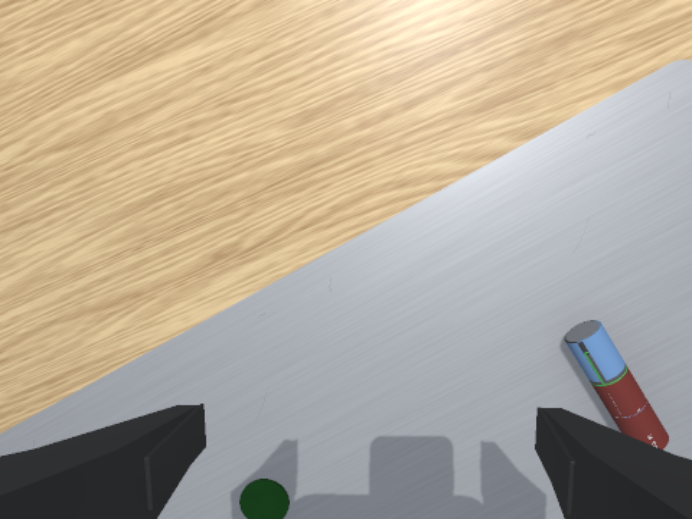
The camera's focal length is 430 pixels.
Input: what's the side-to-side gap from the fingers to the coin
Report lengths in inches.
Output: 2.6 inches to the left
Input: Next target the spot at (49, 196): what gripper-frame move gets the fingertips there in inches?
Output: 6.4 inches to the left, 2.3 inches up and 4.2 inches forward
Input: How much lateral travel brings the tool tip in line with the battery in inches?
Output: 4.0 inches to the right
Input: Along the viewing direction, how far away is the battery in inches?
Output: 7.7 inches
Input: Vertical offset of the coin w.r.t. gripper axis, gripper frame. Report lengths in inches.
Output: 3.8 inches down
